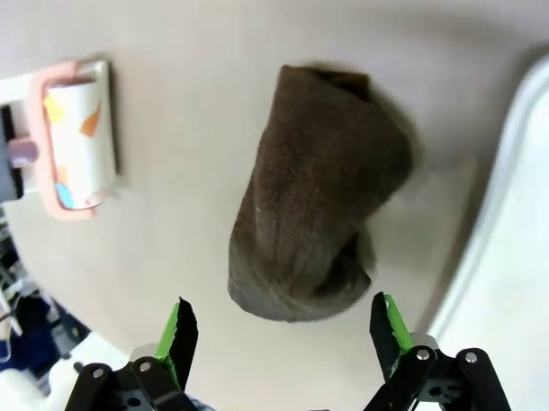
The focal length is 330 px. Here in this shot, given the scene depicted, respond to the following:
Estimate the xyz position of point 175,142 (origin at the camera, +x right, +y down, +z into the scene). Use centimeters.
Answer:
(-7.4, -4.7, 23.6)

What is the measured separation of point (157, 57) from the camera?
214mm

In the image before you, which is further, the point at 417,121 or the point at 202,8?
the point at 202,8

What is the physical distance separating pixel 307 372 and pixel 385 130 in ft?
0.735

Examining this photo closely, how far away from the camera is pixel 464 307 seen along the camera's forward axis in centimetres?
17.7

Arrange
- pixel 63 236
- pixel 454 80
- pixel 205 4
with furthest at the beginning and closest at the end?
pixel 63 236 > pixel 205 4 > pixel 454 80

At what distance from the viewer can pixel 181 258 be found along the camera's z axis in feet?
0.931

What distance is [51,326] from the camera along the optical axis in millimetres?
2197

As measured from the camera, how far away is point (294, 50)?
171mm

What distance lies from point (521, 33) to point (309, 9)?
0.113m

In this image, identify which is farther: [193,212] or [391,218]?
[193,212]

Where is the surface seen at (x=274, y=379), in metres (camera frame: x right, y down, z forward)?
(0.001, 0.173, 0.296)

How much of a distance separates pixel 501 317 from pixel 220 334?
0.247 meters

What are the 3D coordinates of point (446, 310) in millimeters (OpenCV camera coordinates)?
(95, 58, 158)

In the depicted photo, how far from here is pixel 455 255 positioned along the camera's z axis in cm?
17.1

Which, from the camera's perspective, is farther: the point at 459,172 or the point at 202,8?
the point at 202,8

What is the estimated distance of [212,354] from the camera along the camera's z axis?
0.327 meters

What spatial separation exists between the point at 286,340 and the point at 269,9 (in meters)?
0.248

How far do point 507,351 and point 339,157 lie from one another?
184mm

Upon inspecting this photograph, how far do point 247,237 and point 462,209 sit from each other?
0.390 ft

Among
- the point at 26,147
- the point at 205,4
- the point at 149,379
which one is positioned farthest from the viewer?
the point at 26,147

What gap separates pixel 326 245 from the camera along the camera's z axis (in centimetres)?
14.8

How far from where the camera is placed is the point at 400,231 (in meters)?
0.183
